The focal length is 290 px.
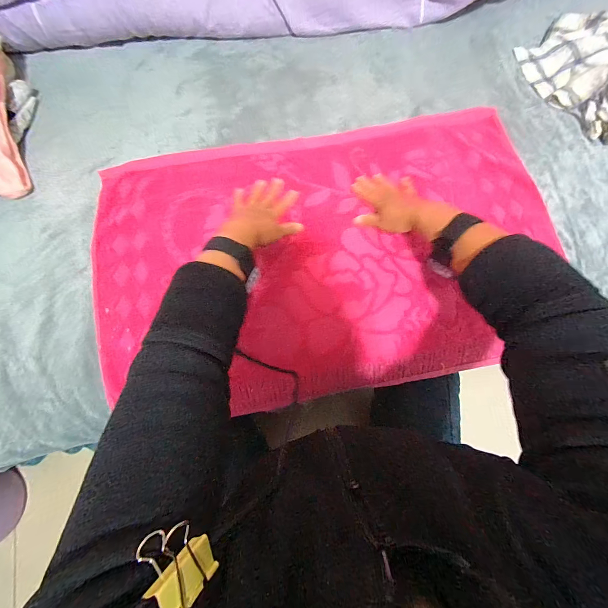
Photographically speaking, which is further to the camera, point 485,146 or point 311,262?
point 485,146

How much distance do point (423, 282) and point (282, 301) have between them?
22.2 centimetres

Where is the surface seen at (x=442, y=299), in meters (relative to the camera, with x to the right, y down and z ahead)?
(0.213, -0.007, 0.447)

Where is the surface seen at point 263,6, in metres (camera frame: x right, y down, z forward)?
(-0.079, -0.575, 0.562)

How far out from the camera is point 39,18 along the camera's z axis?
1.741 ft

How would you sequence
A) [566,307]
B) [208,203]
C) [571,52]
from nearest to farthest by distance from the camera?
[566,307], [208,203], [571,52]

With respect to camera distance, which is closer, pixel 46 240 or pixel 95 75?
pixel 46 240

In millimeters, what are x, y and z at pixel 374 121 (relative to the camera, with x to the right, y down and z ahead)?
(135, -350, 556)

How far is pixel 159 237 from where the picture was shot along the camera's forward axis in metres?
0.479

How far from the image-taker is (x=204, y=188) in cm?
50.8

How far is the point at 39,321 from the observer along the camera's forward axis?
0.440 metres

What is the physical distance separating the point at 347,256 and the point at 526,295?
0.807 ft

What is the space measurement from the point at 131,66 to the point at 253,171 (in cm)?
35.0

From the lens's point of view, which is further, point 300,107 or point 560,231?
point 300,107

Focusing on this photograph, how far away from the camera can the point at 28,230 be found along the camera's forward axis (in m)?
0.488

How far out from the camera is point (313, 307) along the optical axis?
455mm

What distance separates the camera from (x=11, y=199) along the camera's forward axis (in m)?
0.493

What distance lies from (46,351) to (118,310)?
0.374 feet

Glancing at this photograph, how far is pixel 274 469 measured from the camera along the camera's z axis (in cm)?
32.0

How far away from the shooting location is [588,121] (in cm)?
53.5

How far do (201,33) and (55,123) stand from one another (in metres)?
0.332

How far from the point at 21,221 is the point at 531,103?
949 mm

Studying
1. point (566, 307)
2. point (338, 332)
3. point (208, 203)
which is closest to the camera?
point (566, 307)
